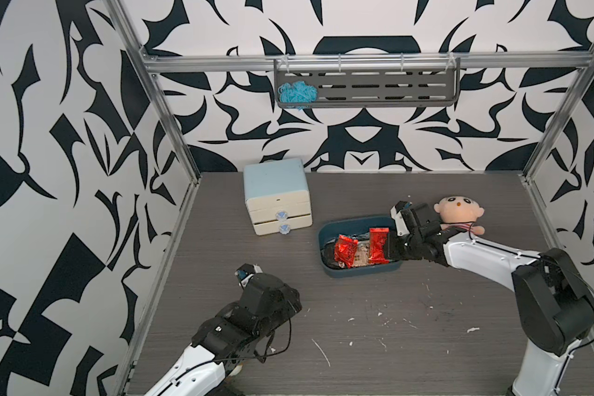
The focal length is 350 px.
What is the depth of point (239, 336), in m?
0.571
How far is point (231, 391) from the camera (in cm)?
68.1
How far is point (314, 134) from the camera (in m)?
1.141
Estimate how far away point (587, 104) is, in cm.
99.5
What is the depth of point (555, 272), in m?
0.546
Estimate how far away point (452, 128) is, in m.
1.134
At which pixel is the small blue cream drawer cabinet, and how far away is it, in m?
(276, 195), 0.967 m
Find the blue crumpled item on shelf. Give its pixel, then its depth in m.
(299, 93), 0.920 m
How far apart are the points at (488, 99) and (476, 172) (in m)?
0.296
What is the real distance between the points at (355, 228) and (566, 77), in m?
0.727
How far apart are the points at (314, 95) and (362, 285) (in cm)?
52.2
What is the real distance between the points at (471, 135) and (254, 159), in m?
0.728
